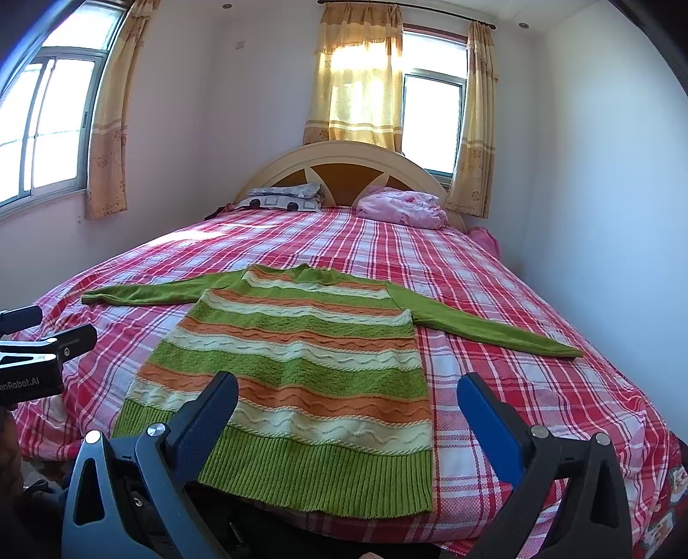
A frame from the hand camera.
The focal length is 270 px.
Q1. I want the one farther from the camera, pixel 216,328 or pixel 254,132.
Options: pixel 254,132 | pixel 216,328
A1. pixel 254,132

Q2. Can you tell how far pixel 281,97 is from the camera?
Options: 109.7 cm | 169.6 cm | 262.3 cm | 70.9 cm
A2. 169.6 cm

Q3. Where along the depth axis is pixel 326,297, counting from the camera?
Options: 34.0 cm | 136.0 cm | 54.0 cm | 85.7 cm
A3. 54.0 cm

